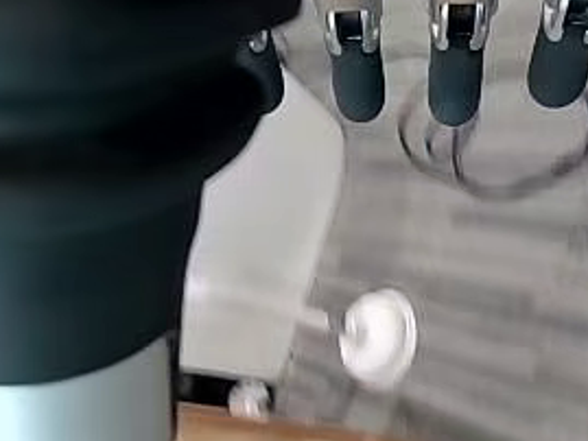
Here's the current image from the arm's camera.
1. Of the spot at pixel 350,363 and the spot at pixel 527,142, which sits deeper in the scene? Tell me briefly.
The spot at pixel 350,363 sits farther back.
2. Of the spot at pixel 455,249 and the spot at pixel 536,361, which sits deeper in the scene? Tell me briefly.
The spot at pixel 455,249 sits farther back.
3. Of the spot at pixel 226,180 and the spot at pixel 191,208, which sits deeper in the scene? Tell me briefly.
The spot at pixel 226,180 sits farther back.
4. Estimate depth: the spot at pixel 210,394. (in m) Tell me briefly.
Approximately 1.061m.
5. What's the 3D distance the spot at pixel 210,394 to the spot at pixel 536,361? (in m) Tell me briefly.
About 0.515m apart.
